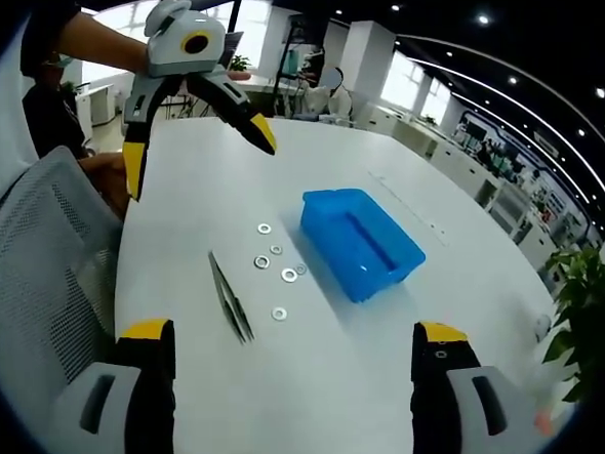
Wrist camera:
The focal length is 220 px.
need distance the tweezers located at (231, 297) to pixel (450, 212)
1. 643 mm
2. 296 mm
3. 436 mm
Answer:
1
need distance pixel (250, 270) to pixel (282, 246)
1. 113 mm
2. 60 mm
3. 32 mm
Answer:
2
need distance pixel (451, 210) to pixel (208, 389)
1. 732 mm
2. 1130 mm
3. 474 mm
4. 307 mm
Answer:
1
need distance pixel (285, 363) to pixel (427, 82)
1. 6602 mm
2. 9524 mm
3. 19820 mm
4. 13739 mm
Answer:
1
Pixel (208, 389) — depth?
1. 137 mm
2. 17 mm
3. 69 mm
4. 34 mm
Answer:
1
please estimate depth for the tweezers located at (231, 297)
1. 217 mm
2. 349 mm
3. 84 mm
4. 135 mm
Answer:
1
